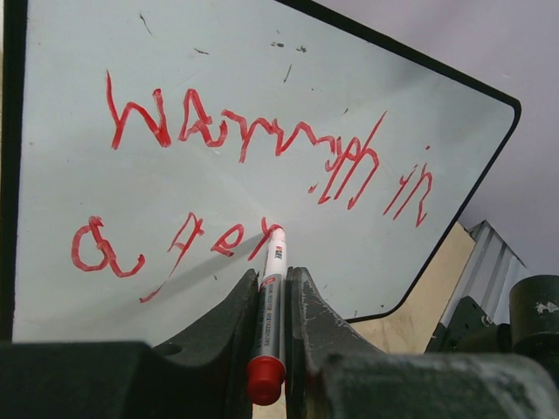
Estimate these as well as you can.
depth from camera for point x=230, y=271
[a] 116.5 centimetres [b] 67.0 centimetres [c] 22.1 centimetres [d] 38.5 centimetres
[c]
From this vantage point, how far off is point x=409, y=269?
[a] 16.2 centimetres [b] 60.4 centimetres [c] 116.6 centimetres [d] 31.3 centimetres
[d]
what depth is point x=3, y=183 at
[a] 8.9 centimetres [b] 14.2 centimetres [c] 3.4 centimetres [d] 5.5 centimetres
[b]
